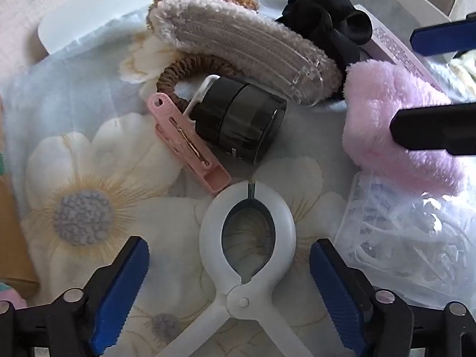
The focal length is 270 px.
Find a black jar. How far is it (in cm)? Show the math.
Location: (239, 119)
Edge pixels: (219, 148), (251, 83)
Apparent size = √((251 − 219)² + (148 − 83)²) = 72 px
True size ≈ 3.6 cm
Depth = focal length × true size ÷ apparent size = 270 × 3.6 ÷ 72 = 13.5 cm
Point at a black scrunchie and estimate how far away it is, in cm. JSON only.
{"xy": [328, 18], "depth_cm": 13.4}
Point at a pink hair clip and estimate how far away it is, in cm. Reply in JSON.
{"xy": [186, 139], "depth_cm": 13.4}
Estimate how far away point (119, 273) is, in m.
0.09
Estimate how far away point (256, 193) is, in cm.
11.8
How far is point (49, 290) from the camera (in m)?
0.11
